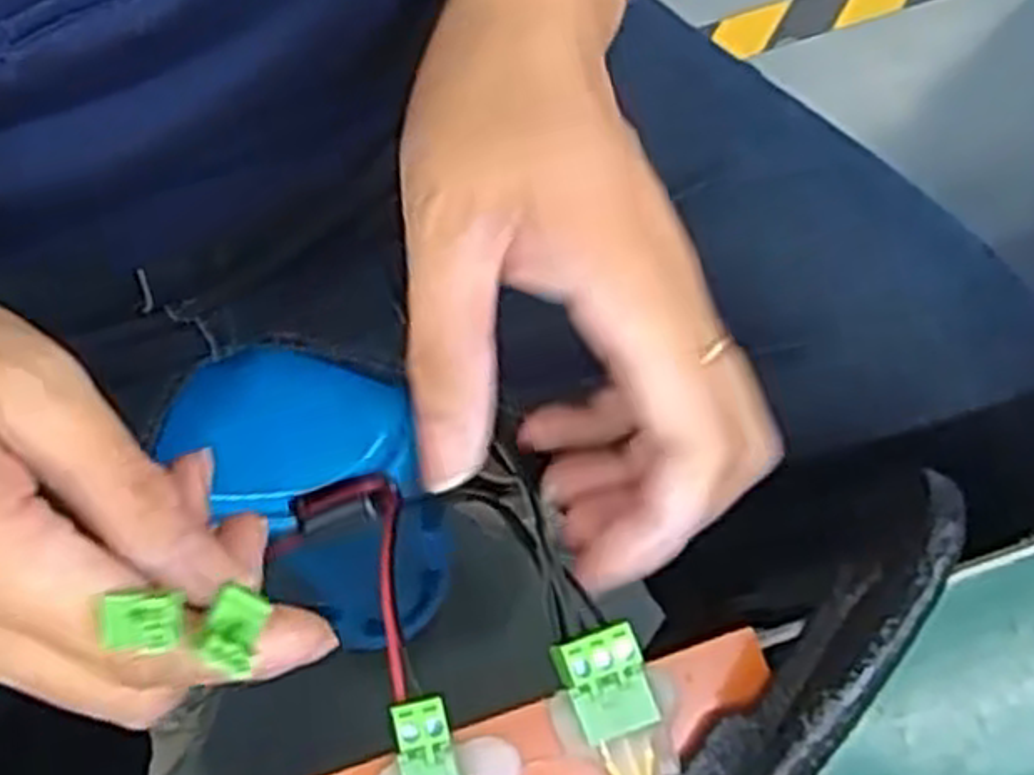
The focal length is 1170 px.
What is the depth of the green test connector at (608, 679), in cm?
25.0
